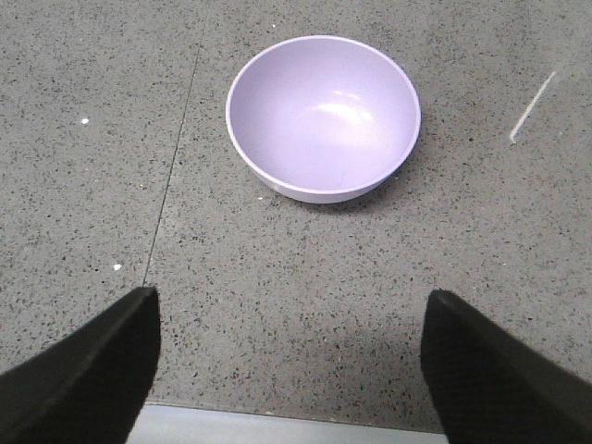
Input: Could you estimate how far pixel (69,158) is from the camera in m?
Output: The camera is 0.36 meters from pixel (69,158).
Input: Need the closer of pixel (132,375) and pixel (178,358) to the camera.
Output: Pixel (132,375), I think.
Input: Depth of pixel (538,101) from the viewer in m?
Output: Looks like 0.39 meters.
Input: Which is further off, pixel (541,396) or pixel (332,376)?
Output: I think pixel (332,376).
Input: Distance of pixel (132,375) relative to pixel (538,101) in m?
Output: Approximately 0.40 meters.
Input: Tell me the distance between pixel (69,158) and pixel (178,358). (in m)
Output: My estimate is 0.18 meters.
